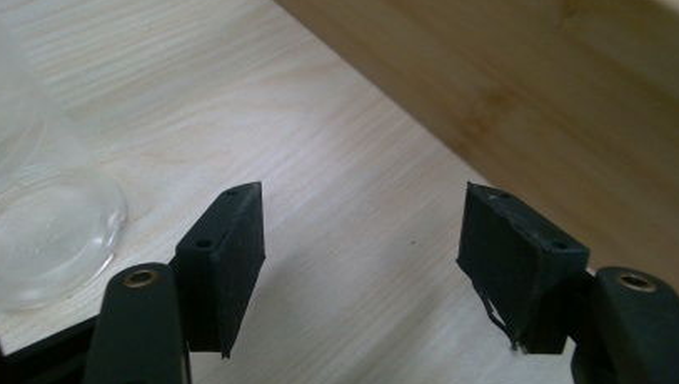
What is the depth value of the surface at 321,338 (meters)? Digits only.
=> 0.107
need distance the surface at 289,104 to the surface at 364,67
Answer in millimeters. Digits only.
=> 37
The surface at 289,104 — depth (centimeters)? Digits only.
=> 15.1
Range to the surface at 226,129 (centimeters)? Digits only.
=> 14.2
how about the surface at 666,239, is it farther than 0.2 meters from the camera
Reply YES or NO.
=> NO
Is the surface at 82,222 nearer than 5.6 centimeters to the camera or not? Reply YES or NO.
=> NO
